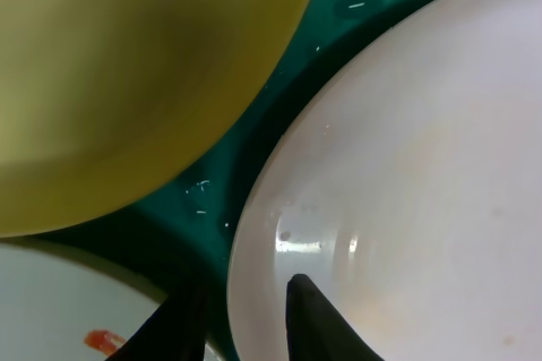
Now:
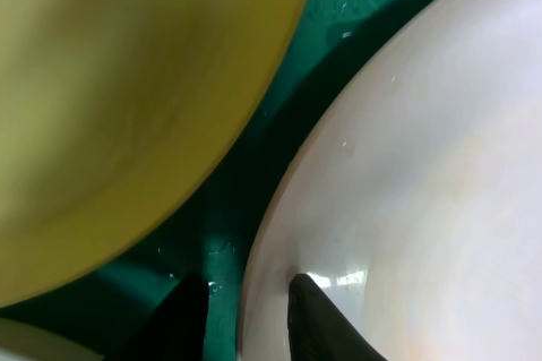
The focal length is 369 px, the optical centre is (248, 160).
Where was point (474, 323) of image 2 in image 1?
[453, 257]
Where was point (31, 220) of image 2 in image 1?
[85, 161]
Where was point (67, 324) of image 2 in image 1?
[111, 251]
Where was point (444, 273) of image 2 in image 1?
[428, 213]
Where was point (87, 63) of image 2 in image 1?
[133, 29]
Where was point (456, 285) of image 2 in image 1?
[439, 224]
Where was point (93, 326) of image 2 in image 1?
[132, 253]
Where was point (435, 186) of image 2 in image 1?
[422, 137]
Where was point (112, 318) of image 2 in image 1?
[148, 247]
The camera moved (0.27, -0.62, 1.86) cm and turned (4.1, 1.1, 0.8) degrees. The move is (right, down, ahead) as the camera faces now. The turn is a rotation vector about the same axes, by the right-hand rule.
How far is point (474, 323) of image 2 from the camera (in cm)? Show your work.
Same point in image 1: (453, 257)
Lens distortion: small
With the camera's turn undone = (453, 257) rotated by (-4.1, -1.1, -0.8) degrees = (450, 282)
Disparity in y = 282 - 323 = -41 px
Pixels from centre = 282 - 160 = 122 px
Depth = (focal length · move down - pixels from centre · move ahead) / disparity = (369 · (-0.62) - 122 · 1.86) / (-41) = (-228.78 - 226.92) / (-41) = -455.7 / (-41) = 11.1 cm
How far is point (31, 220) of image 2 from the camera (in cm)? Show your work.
Same point in image 1: (85, 161)
Lens distortion: small
With the camera's turn undone = (85, 161) rotated by (-4.1, -1.1, -0.8) degrees = (76, 190)
Disparity in x = 76 - 31 = 45 px
Pixels from centre = 76 - 248 = -172 px
Depth = (focal length · move right - pixels from centre · move ahead) / disparity = (369 · 0.27 - (-172) · 1.86) / 45 = (99.63 - (-319.92)) / 45 = 419.55 / 45 = 9.3 cm
